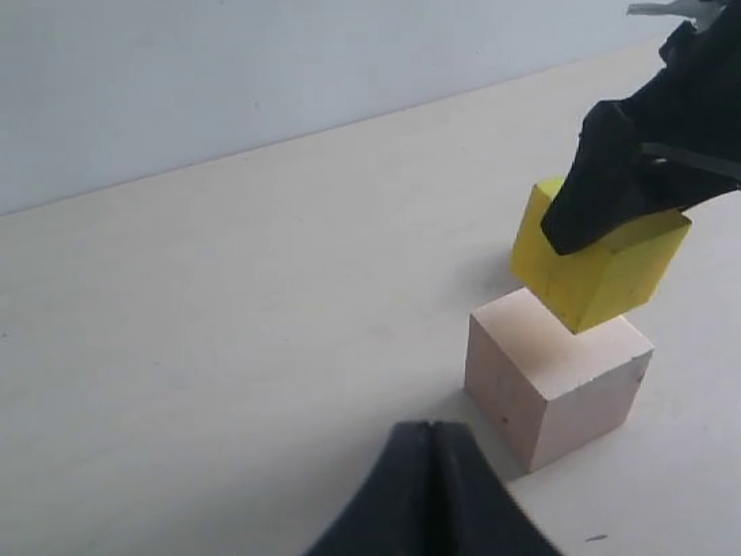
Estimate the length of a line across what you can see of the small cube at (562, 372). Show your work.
True span ≈ 11.3 cm
Edges: (505, 296), (607, 431)
Span in pixels = √((607 - 505)² + (431 - 296)²) = 169 px
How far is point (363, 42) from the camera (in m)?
0.657
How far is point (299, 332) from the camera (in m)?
0.499
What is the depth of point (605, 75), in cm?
79.4
